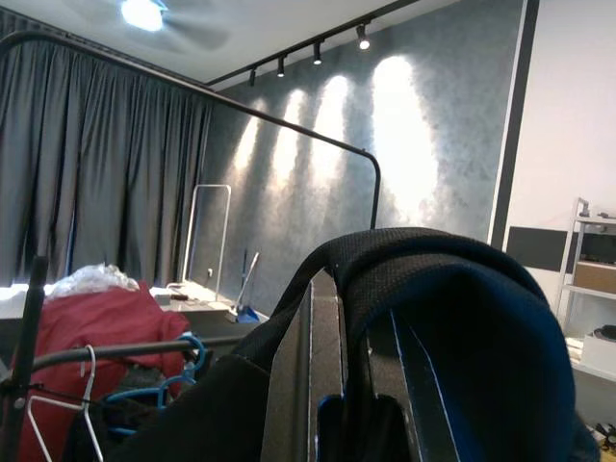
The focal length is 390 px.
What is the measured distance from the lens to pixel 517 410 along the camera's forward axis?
3.66 inches

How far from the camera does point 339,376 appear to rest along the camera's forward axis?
0.065m

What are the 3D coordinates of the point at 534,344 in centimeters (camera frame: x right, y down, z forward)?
(5.1, 2.5, 8.7)

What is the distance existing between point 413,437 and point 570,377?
0.054 m

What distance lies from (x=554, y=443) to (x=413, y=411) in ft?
0.182

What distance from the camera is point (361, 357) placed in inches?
2.83

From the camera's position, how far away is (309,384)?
0.064m

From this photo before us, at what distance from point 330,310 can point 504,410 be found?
5.4 cm

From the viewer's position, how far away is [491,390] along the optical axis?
0.313 feet

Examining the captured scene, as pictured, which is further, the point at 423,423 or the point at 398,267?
the point at 398,267

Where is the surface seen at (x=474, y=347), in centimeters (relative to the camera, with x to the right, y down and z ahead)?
(4.1, 2.9, 9.5)

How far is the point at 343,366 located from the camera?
0.221 feet

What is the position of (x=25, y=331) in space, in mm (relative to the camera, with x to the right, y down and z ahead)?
(-432, 153, 591)

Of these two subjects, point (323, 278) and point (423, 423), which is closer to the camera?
point (423, 423)

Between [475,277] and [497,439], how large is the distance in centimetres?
4.3

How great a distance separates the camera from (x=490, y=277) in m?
0.086

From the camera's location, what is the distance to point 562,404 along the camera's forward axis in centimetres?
8.8

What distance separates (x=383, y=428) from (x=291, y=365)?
0.062 ft

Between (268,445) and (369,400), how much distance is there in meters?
0.018

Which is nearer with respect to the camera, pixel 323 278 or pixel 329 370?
pixel 329 370

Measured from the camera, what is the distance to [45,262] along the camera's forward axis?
1.900 feet
